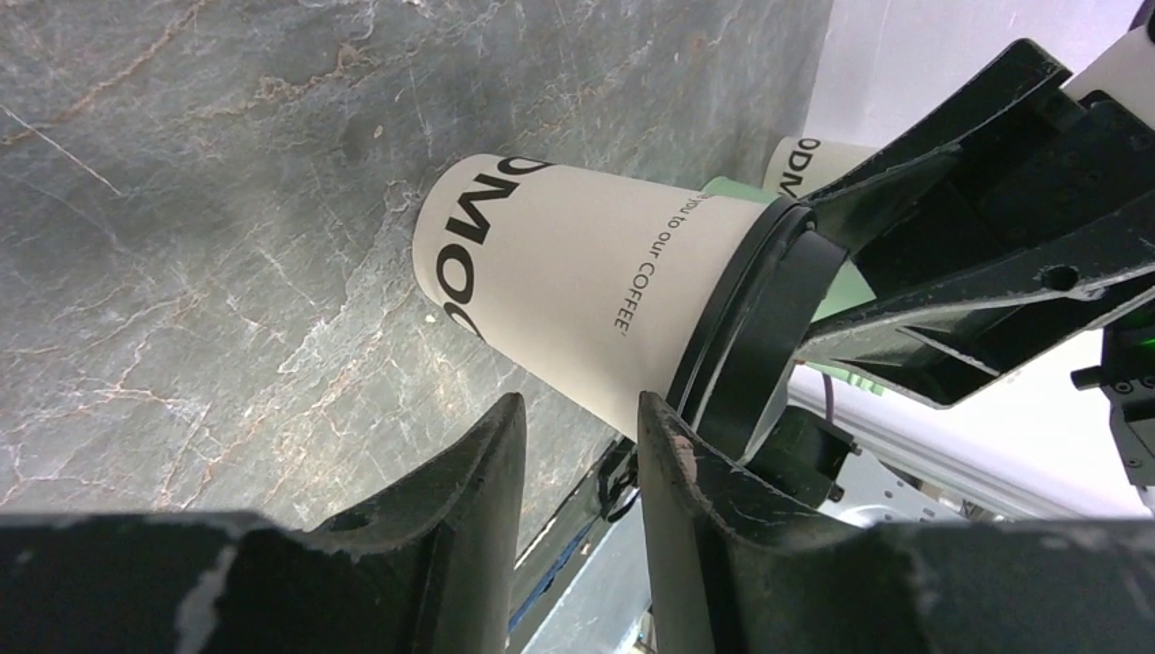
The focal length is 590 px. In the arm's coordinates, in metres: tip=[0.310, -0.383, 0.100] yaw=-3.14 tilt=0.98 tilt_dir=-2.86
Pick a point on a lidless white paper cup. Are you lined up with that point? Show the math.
Lidless white paper cup: pixel (571, 258)
Where the gripper would land if lowered vertically: (355, 293)
Gap right in the picture ≈ 0.033 m
Gap up in the picture ≈ 0.018 m
Picture right, in the arm's axes = (cos(yaw), sin(yaw)) = (cos(-3.14), sin(-3.14)) = (-1.000, -0.002)
Picture up, in the arm's axes = (-sin(yaw), cos(yaw)) = (0.002, -1.000)
Move = gap right × picture right + gap up × picture up = 0.033 × (-1.000, -0.002) + 0.018 × (0.002, -1.000) = (-0.033, -0.018) m
Target = tip + move = (0.310, -0.383) + (-0.033, -0.018) = (0.277, -0.401) m
Distance to move = √((-0.033)² + (-0.018)²) = 0.038 m
Lined up (within 0.02 m)? 0.038 ≥ 0.02, so no
